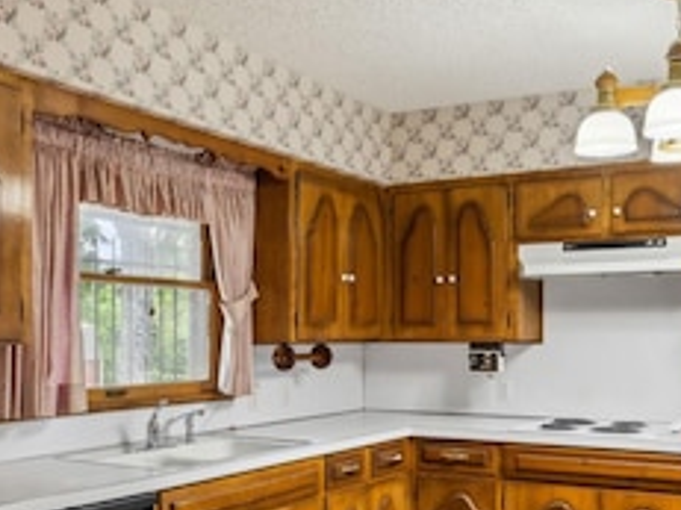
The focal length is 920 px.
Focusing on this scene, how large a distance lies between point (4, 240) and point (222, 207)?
52.1 inches

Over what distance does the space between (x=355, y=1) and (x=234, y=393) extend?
1651 mm

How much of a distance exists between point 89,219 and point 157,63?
1.98 feet

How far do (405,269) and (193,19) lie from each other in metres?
1.69

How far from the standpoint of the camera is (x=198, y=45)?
136 inches

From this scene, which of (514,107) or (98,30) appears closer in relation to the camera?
(98,30)

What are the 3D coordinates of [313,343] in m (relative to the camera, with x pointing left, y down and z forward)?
(0.12, 0.43, 4.34)

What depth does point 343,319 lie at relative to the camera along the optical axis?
420 cm

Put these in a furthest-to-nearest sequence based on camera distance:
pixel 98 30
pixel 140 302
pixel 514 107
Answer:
pixel 514 107 → pixel 140 302 → pixel 98 30

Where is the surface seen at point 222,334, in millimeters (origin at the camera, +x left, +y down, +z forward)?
(485, 343, 3858)

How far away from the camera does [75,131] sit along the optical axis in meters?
3.19

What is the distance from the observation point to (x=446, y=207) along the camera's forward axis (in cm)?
447

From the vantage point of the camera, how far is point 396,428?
3979 millimetres

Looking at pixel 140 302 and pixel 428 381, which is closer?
pixel 140 302

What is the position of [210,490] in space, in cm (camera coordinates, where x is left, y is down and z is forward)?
(41, 75, 288)

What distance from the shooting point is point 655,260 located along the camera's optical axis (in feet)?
12.5

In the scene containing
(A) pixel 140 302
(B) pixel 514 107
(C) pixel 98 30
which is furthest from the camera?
(B) pixel 514 107

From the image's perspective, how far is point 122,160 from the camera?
339 cm

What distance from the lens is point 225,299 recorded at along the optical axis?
382cm

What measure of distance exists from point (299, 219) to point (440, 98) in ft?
3.19

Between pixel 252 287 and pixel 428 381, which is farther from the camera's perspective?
pixel 428 381

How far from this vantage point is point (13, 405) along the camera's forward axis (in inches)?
113

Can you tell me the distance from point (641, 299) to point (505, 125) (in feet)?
3.37
